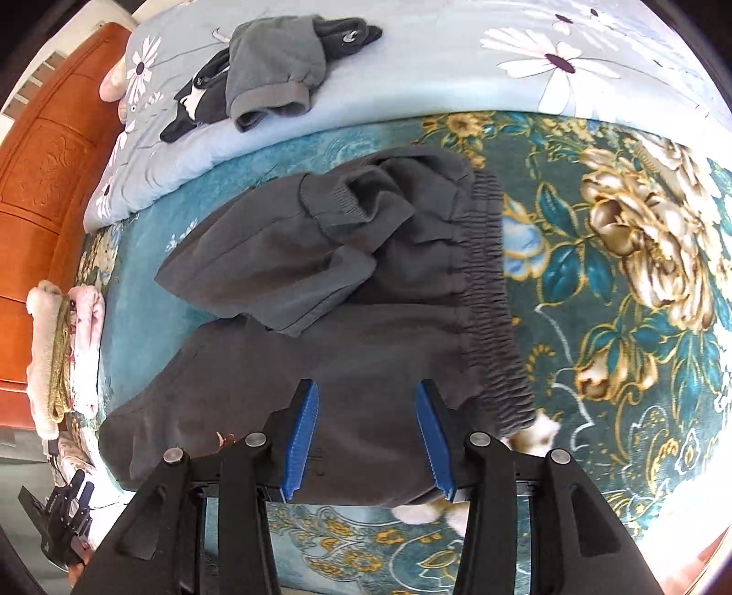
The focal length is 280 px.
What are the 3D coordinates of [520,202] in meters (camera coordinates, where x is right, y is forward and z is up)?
(0.148, 0.222, 0.107)

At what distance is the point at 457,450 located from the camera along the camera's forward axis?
0.242ft

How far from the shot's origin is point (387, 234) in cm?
20.4

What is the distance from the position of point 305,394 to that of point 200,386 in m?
0.23

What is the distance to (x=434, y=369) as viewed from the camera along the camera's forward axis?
0.19 meters

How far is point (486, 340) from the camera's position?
0.607ft

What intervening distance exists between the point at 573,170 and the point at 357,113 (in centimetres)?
25.4

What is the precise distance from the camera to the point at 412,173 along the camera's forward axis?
0.638ft

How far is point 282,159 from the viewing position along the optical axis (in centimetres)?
32.3

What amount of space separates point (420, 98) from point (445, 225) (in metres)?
0.18

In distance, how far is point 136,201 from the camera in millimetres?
403

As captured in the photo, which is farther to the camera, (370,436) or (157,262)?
(157,262)

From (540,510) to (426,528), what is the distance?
19.7cm

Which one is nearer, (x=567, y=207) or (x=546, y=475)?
(x=546, y=475)

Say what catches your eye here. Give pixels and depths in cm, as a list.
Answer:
- teal floral blanket [594,284]: 18.6 cm

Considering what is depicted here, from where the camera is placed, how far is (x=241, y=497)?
0.05 meters

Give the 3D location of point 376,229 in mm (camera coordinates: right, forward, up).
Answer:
(9, 202, 63)

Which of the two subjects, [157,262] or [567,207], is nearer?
[567,207]
